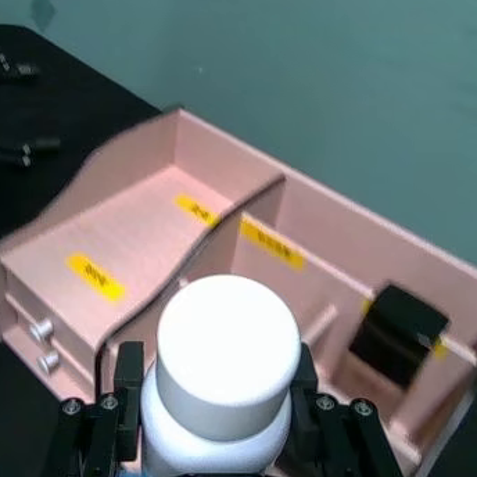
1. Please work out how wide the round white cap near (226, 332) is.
about 32 millimeters
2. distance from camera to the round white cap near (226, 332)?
about 128 millimeters
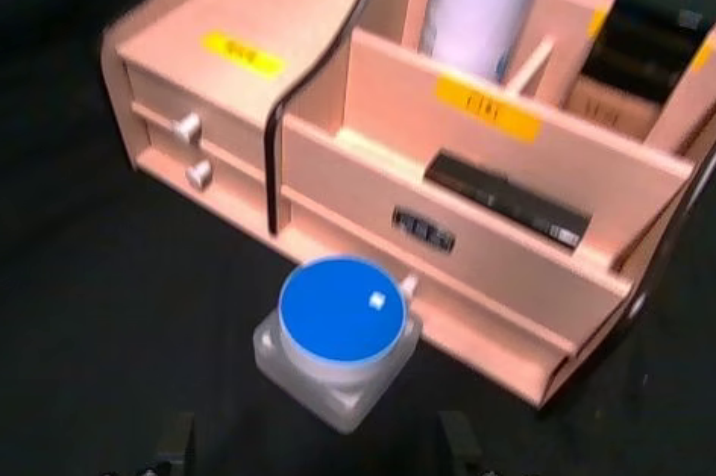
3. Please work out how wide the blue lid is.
about 53 millimeters
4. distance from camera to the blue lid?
about 254 millimeters
